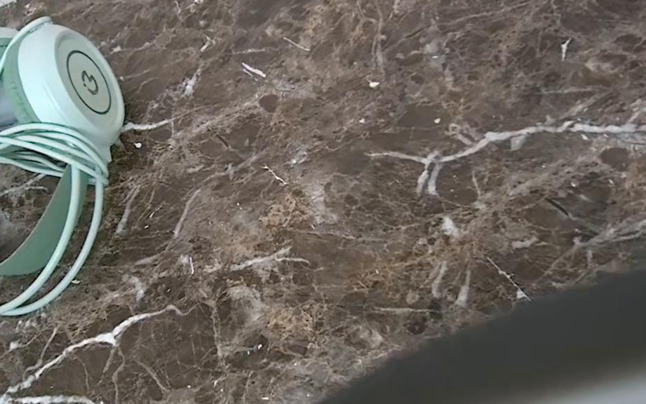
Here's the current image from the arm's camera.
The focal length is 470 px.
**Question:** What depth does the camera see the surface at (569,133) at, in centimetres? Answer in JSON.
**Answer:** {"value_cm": 35.2}

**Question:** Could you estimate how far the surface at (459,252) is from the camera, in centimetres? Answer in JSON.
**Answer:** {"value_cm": 33.6}

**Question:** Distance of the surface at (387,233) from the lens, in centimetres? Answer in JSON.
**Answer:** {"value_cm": 34.7}

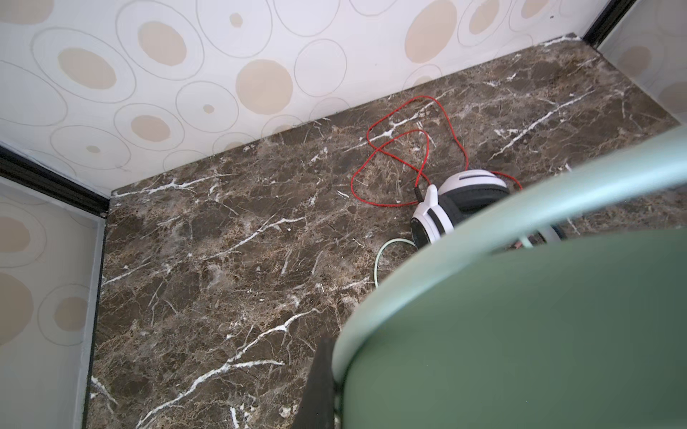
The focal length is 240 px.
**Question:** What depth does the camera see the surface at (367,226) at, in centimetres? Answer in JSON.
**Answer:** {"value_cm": 43.0}

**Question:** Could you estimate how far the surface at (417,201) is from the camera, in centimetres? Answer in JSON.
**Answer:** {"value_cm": 43.3}

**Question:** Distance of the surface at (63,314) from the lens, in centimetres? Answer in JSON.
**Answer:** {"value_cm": 42.7}

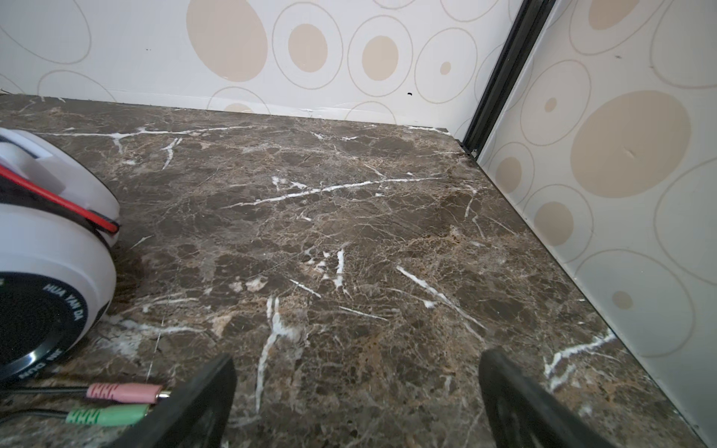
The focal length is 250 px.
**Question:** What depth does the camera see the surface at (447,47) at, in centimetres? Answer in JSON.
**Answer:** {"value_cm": 39.7}

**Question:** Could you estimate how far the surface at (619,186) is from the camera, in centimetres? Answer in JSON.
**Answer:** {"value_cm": 27.7}

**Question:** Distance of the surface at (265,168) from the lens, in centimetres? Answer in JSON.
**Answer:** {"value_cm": 31.4}

